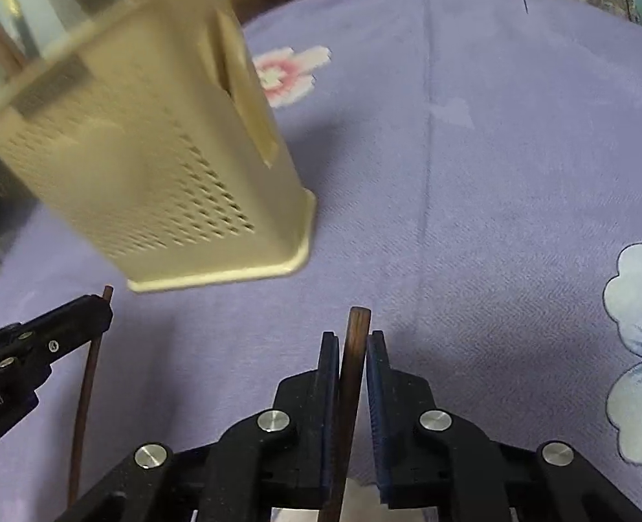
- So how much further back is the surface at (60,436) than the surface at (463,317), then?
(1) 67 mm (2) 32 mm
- (2)
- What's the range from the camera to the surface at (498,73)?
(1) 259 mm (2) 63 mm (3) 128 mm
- (1)
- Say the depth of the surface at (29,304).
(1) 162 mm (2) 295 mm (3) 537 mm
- (2)
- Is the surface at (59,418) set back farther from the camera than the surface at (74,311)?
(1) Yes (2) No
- (1)
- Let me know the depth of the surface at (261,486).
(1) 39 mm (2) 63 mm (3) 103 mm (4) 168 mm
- (2)
